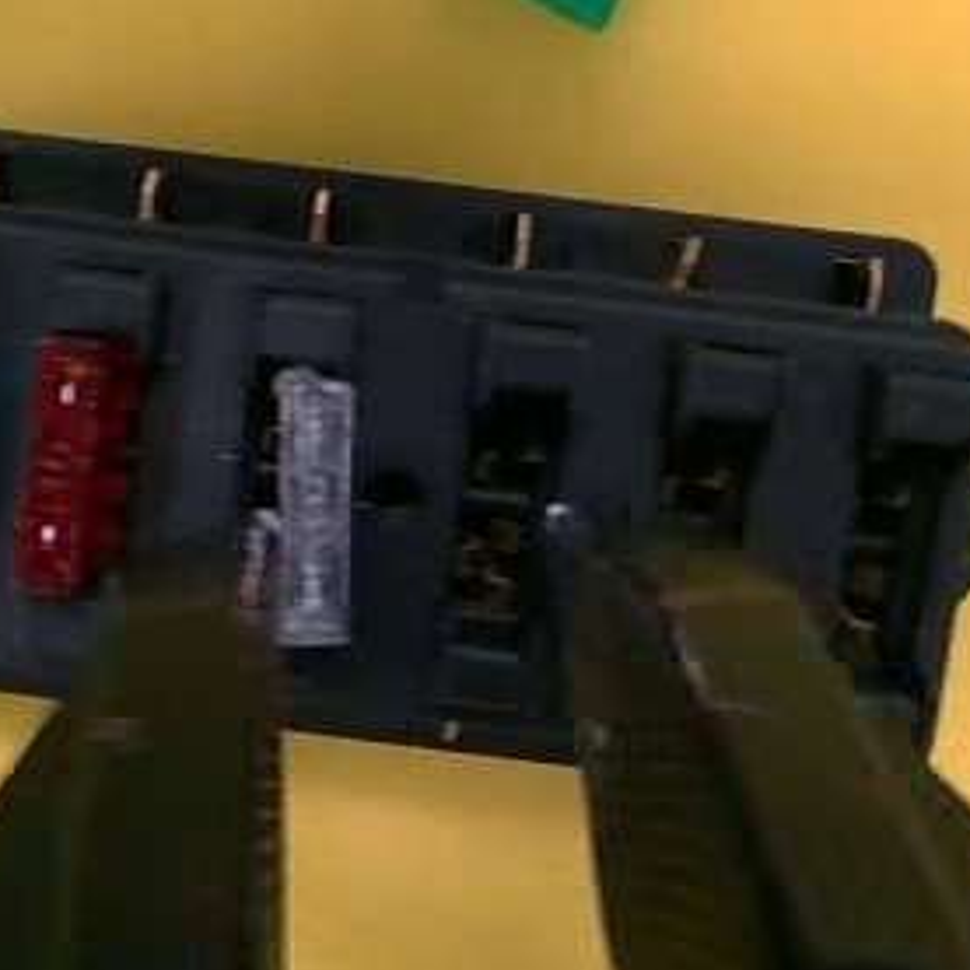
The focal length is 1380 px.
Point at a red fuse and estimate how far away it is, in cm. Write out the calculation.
Location: (89, 376)
Edges: (62, 595), (94, 338)
Apparent size = sqrt((94 - 62)^2 + (595 - 338)^2) = 259 px
Actual size ≈ 2.0 cm
Distance = focal length * actual size / apparent size = 1380 * 2.0 / 259 = 10.7 cm
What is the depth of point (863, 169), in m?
0.131
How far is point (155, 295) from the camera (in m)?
0.104
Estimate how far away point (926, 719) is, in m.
0.113
